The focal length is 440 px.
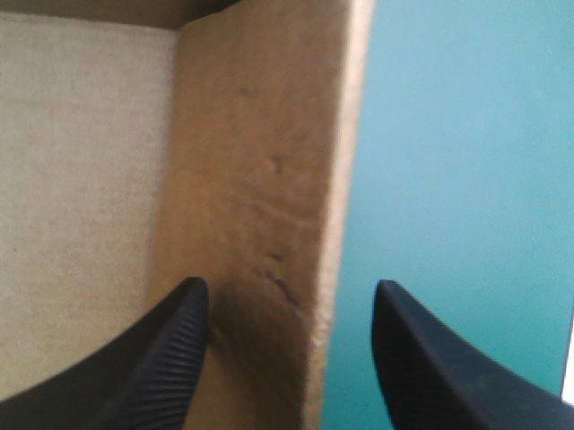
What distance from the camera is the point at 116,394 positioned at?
6.7 cm

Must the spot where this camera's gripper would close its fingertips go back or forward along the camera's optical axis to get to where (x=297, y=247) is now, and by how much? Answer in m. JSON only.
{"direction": "back", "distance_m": 0.028}

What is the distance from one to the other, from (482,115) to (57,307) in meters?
0.194

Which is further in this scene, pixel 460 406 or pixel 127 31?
pixel 127 31

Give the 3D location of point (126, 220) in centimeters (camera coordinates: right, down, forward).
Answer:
(-6.4, 1.1, 17.9)

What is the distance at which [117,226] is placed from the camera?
0.178 m

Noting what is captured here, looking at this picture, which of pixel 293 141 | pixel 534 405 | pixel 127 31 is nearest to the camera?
pixel 534 405

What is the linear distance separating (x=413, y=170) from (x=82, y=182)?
136 millimetres

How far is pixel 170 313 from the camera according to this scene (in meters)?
0.096

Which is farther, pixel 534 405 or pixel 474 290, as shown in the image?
pixel 474 290

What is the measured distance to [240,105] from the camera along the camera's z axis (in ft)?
0.388

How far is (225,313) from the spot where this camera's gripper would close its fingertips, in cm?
1.8

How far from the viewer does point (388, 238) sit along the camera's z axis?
0.643ft

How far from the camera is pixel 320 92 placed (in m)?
0.089

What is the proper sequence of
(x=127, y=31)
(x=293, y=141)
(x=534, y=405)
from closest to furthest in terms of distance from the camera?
(x=534, y=405)
(x=293, y=141)
(x=127, y=31)

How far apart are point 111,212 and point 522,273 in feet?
0.601

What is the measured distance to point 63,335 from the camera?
0.600 ft

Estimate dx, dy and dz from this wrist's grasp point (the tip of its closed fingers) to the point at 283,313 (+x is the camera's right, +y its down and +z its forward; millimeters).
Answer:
(-2, -6, -24)

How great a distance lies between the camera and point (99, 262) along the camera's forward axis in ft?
0.590

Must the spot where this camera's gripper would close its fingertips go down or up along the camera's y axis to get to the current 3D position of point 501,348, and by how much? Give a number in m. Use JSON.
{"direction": "down", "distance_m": 0.041}

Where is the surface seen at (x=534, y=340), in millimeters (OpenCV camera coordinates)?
(118, 70, 213)

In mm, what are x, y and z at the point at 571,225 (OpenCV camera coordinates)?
(131, 14, 206)

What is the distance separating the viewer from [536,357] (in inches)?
8.43

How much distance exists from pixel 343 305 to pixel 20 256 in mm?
134

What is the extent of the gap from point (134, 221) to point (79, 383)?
11.4cm

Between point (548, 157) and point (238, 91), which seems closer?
point (238, 91)

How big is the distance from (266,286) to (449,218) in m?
0.122
